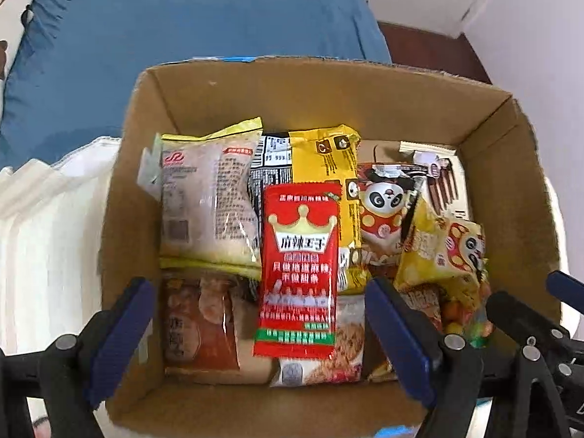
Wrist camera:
is the tall red crown packet located at column 303, row 213 over 0.07m wide
Write 1 for yes and 0 for no.
0
Estimate depth: the cardboard box located at column 194, row 97. Answer in a sentence.
It's 0.228m away.
